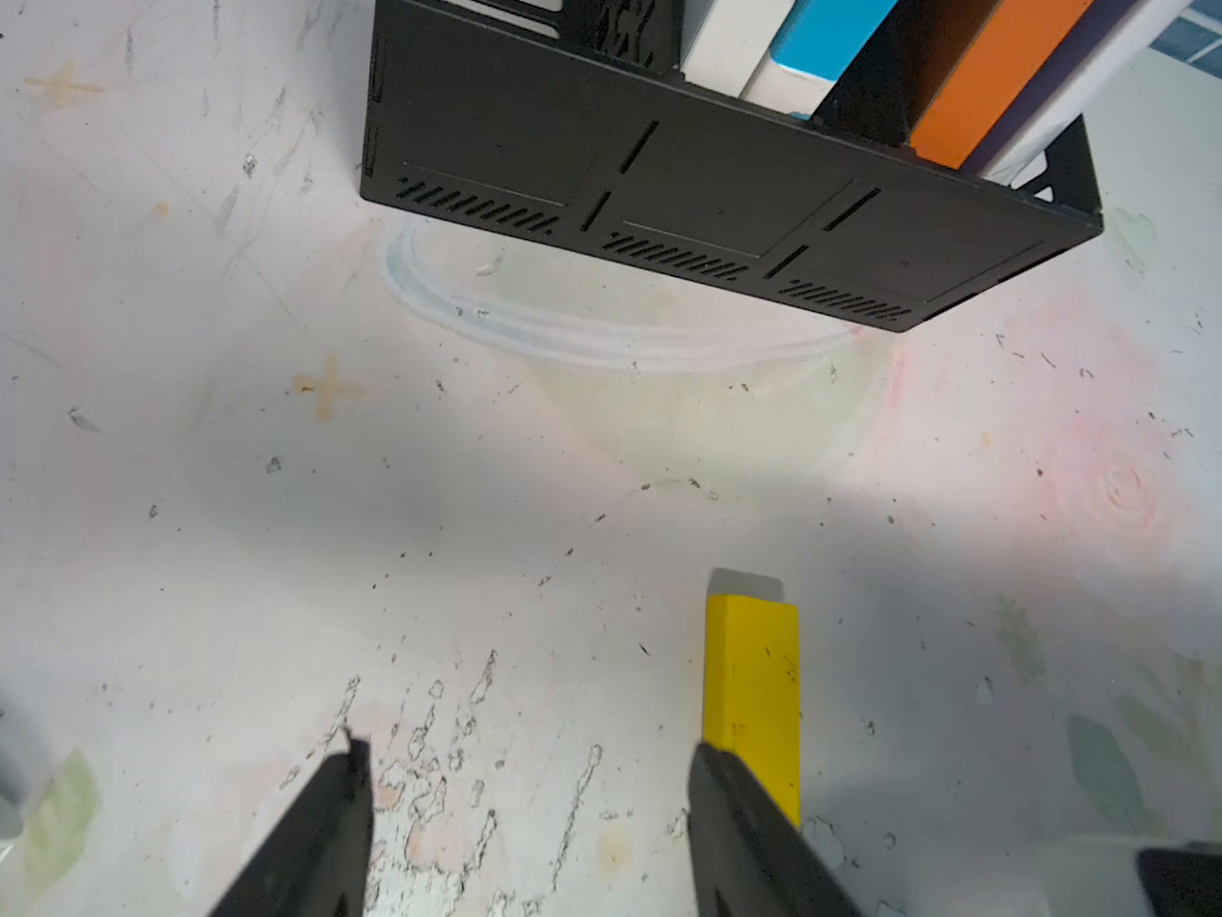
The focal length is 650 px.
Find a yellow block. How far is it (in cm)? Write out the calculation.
Position in the image: (751, 643)
Opposite edges: (705, 710), (799, 710)
Size in pixels = 799 - 705 = 94 px
Actual size ≈ 3.3 cm
Distance from the camera = focal length · actual size / size in pixels = 650 · 3.3 / 94 = 22.8 cm
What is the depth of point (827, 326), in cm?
29.4
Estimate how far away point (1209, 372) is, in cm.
36.3
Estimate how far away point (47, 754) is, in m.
0.178
